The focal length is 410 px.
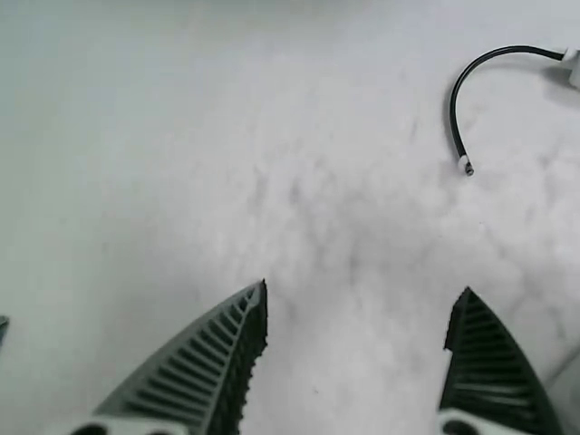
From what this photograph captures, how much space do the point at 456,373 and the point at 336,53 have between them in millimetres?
191

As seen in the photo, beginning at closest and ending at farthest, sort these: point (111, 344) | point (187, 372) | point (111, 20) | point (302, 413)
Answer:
point (187, 372) → point (302, 413) → point (111, 344) → point (111, 20)

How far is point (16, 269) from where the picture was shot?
0.204m

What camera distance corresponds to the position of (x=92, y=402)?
0.566 feet

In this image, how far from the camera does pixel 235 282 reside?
0.609 ft

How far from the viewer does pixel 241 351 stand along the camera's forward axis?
101mm

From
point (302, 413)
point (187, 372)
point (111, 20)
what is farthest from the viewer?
point (111, 20)

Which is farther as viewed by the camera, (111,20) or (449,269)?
(111,20)

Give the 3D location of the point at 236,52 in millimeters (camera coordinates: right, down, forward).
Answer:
(-27, -94, 242)

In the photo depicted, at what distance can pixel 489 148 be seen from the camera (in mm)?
194

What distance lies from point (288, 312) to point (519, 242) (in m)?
0.102

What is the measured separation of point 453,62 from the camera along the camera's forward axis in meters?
0.217

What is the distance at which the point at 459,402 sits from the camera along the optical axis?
0.260 ft

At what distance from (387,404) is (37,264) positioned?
174mm

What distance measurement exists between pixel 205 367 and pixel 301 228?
0.351 ft

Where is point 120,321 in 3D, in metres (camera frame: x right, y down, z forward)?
(-0.072, 0.049, 0.185)

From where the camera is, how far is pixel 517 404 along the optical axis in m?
0.078

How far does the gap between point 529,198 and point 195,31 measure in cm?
20.6

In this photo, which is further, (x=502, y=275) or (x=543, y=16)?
(x=543, y=16)

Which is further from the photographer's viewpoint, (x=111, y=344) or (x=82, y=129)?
(x=82, y=129)

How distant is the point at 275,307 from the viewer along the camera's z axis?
0.585 ft

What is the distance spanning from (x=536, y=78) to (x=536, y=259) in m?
0.094

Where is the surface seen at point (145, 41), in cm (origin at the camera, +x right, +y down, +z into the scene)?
(-8.4, -10.6, 25.6)
